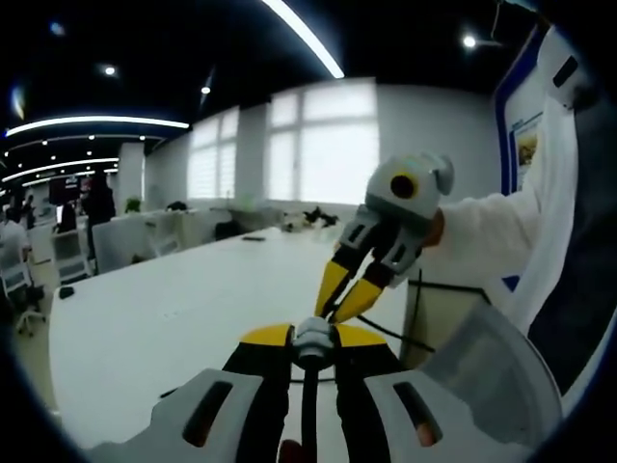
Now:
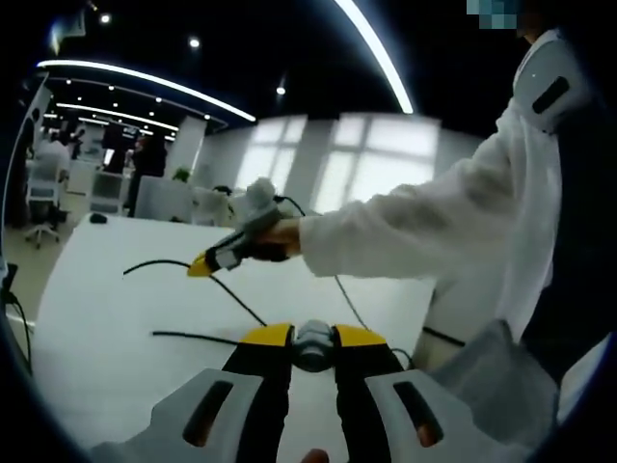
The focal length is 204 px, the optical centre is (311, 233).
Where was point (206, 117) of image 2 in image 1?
[142, 138]
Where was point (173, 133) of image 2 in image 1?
[114, 164]
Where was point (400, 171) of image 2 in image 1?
[344, 135]
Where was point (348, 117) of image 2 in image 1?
[279, 96]
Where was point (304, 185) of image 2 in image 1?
[253, 176]
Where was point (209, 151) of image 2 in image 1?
[154, 171]
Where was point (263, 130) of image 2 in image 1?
[199, 134]
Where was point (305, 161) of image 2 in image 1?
[247, 152]
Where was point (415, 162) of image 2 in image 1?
[357, 123]
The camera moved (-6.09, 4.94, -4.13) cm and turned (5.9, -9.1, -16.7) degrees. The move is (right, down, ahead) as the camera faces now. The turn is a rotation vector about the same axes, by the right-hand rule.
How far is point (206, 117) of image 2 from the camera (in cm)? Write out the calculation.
Match in image 1: (142, 138)
Lens distortion: too large to triangulate
Estimated depth ≈ 422.6 cm
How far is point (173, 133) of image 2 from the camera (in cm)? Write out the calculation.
Match in image 1: (114, 164)
Lens distortion: too large to triangulate
Estimated depth ≈ 449.3 cm
